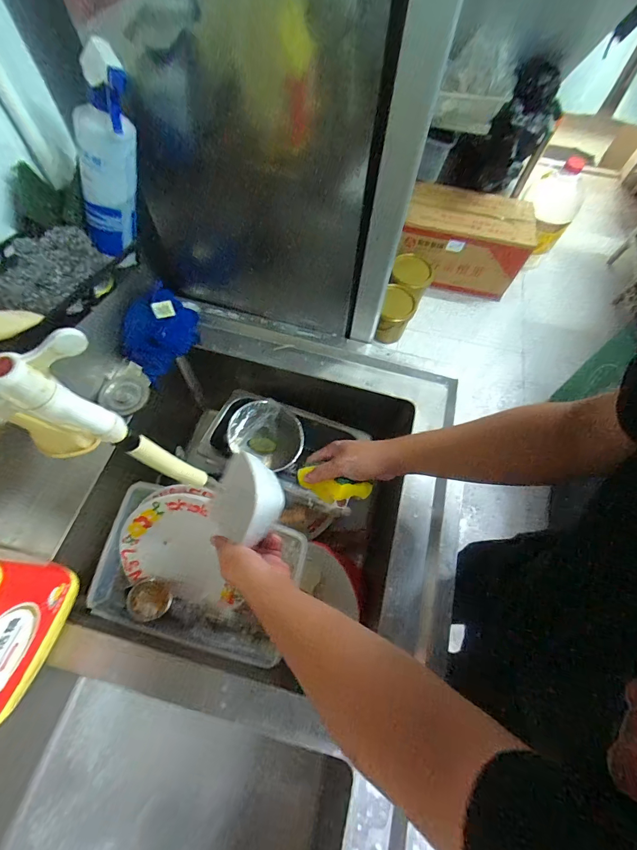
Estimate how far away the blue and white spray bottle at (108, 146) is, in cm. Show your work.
Opposite edges: (90, 37), (120, 255)
Actual size ≈ 27.3 cm
Size in pixels = sqrt((120 - 90)^2 + (255 - 37)^2) = 220 px
Focal length ≈ 360 px
Depth = focal length * actual size / size in pixels = 360 * 27.3 / 220 = 44.7 cm
